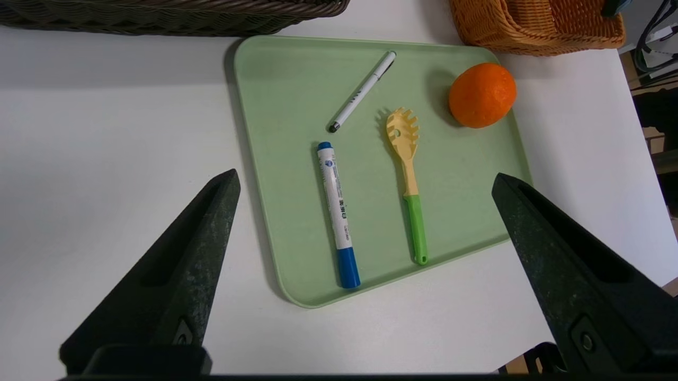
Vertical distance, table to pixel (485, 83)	69 mm
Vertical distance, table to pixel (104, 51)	0 mm
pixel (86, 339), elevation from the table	235 mm
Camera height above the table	315 mm
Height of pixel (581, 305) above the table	265 mm
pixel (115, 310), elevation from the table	232 mm
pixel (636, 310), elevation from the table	276 mm
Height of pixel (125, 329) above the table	236 mm
